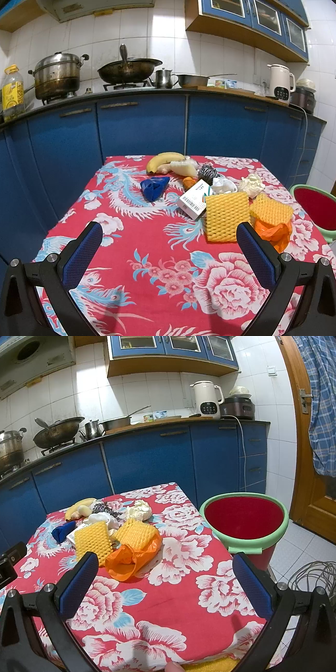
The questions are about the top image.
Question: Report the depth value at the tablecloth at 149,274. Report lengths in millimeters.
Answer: Around 181 mm.

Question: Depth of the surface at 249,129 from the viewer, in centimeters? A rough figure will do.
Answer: Its depth is about 73 cm.

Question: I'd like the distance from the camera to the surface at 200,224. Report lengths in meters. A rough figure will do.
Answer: It's about 0.27 m away.

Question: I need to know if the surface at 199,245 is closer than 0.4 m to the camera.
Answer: yes

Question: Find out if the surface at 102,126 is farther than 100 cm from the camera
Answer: no

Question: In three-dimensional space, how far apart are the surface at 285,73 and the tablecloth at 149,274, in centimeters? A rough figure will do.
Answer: Roughly 124 cm in a straight line.

